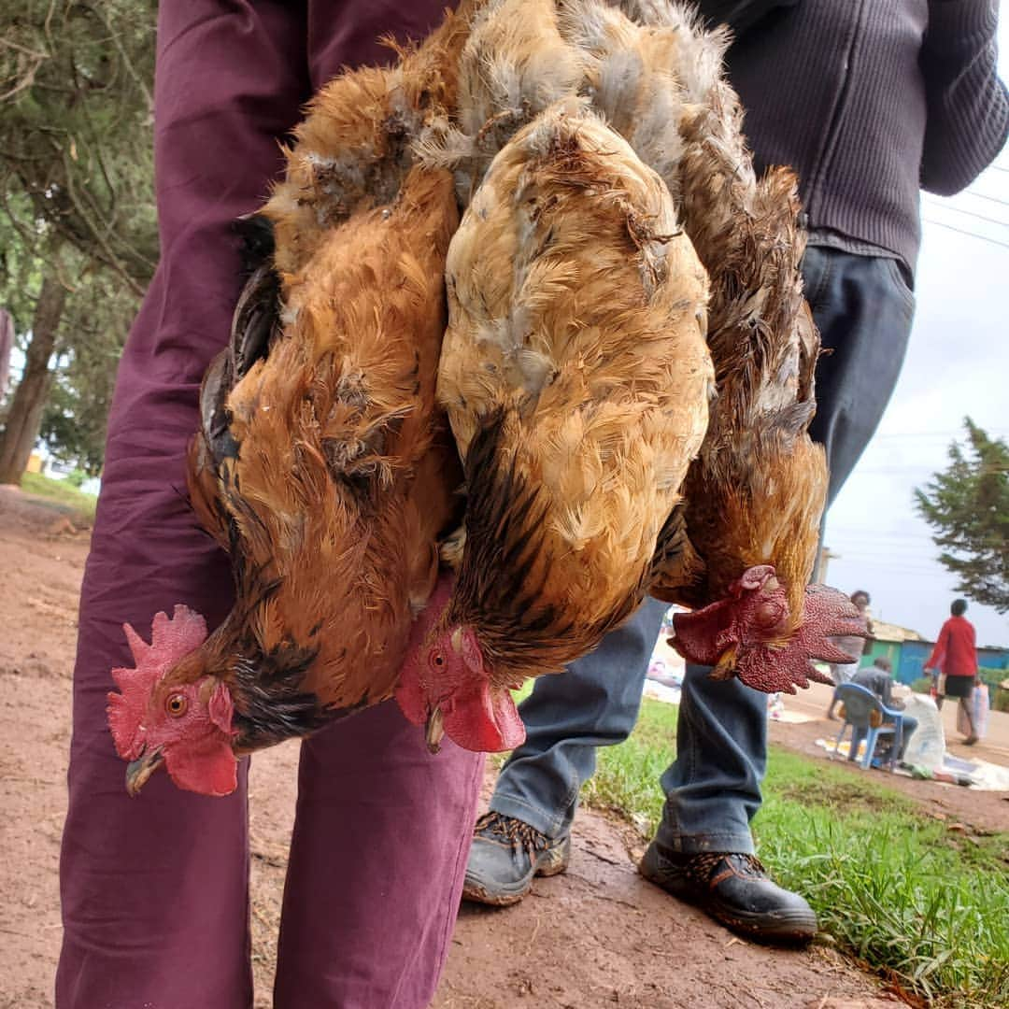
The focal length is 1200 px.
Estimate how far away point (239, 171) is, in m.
1.001
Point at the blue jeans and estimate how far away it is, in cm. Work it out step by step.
Location: (707, 703)
Edge pixels: (561, 834), (899, 269)
Size in pixels = √((899 - 561)² + (834 - 269)²) = 658 px
True size ≈ 83.8 cm
Depth = focal length · true size / size in pixels = 1200 · 83.8 / 658 = 152.8 cm
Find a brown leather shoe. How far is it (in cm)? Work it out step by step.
Location: (731, 893)
Edge pixels: (645, 855), (815, 930)
Size in pixels = √((815 - 645)² + (930 - 855)²) = 186 px
True size ≈ 23.0 cm
Depth = focal length · true size / size in pixels = 1200 · 23.0 / 186 = 148.4 cm
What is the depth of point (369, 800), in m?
1.014
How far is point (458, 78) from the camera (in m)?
0.942
